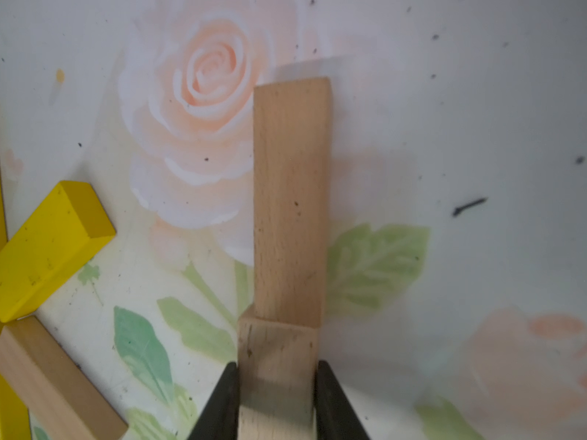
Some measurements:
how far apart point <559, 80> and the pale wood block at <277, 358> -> 11.3 centimetres
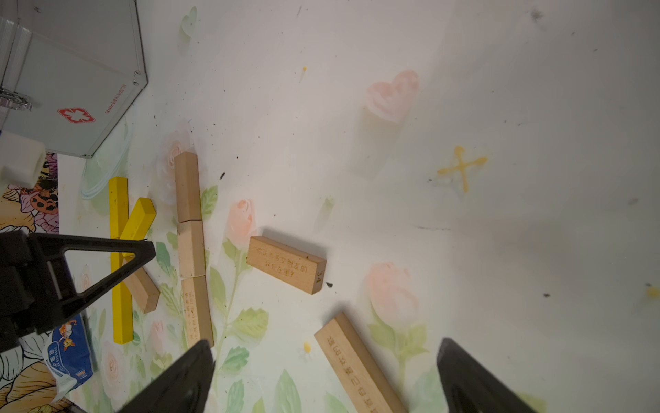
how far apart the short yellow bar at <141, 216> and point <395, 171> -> 34.5 centimetres
